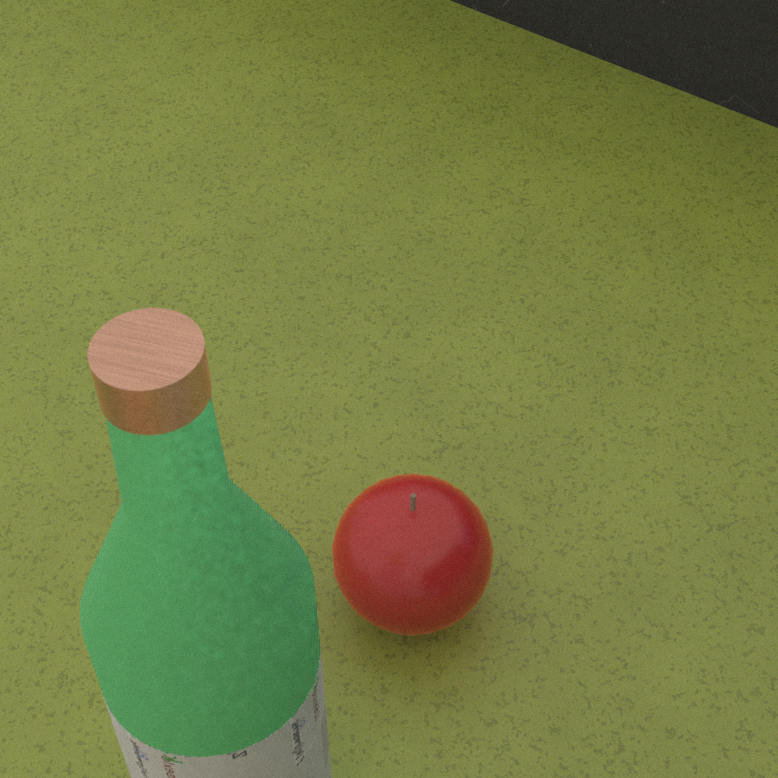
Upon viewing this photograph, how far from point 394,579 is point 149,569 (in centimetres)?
21.6

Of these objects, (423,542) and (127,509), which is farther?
(423,542)

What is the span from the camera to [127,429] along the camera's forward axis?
1.083 feet

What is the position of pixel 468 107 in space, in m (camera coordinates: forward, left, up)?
(0.911, -0.057, 0.201)

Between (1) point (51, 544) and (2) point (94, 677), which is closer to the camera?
(2) point (94, 677)

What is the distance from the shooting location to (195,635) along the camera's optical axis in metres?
0.377

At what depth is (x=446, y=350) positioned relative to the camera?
2.450 feet

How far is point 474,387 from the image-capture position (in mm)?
727

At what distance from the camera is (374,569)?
57.3 cm

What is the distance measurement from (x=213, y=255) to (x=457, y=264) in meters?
0.154

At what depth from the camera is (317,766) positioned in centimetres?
47.0

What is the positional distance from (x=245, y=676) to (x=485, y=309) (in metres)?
0.418

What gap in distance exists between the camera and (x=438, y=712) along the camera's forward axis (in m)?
0.589

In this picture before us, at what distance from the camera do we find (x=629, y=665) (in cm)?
60.5

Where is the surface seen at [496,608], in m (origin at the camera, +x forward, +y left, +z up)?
(0.627, -0.053, -0.108)

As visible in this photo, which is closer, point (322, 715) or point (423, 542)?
point (322, 715)

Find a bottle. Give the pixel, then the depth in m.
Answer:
(194, 580), 0.370 m

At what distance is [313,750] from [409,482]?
6.58 inches
